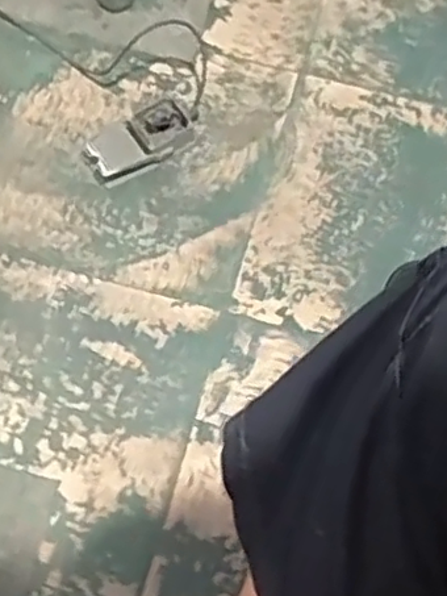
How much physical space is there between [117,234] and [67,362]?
241 mm

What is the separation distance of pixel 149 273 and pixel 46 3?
0.59 metres

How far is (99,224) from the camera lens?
1.33 metres

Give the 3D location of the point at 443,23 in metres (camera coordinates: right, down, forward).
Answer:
(0.413, -0.513, 1.475)

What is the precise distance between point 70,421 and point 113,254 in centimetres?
29.7

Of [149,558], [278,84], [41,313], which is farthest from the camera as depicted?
[278,84]

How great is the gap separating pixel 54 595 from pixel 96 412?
285mm

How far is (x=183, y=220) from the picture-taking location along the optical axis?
133.4cm

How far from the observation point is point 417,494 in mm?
217

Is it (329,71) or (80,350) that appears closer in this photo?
(80,350)

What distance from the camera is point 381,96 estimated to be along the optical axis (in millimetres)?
1423

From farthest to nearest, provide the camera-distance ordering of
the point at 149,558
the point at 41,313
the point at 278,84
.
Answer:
the point at 278,84 > the point at 41,313 > the point at 149,558

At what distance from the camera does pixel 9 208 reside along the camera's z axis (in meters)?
1.34

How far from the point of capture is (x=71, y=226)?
1.33 m

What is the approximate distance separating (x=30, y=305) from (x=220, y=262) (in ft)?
1.07

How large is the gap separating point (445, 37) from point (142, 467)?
96.8 cm

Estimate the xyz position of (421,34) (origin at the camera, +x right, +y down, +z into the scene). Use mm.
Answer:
(370, -490, 1470)

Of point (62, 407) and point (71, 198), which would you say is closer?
point (62, 407)

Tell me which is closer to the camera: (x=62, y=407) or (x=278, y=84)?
(x=62, y=407)

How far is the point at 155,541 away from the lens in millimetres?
1152

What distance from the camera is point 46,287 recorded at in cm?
128.9

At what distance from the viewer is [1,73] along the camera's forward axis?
1.45 meters

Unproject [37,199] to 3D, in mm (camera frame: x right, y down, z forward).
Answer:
(-328, -172, 1356)
